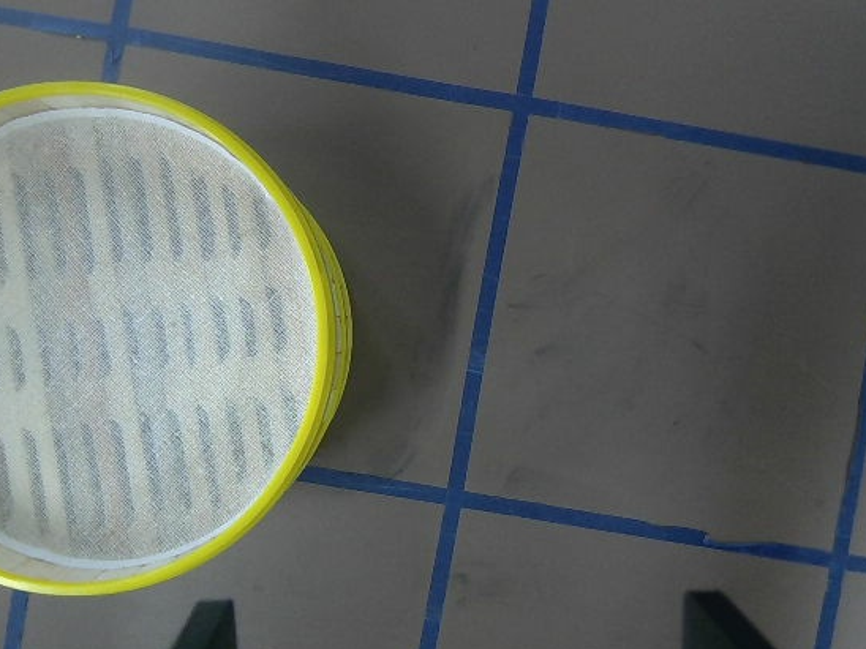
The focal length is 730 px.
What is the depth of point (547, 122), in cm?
43.2
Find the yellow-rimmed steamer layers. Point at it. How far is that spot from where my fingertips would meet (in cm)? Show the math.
Where the fingertips would meet: pixel (454, 610), depth ≈ 16.0 cm
Yellow-rimmed steamer layers: pixel (97, 343), depth ≈ 34.3 cm
Forward = object depth - fingertip depth = 34.3 - 16.0 = 18.3 cm
Right of the fingertips ≈ -15.5 cm
Down from the fingertips ≈ -5.7 cm
Total distance = √(forward² + right² + down²) = √(18.3² + (-15.5)² + (-5.7)²) = 24.7 cm
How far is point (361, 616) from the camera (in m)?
0.435
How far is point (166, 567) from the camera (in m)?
0.311
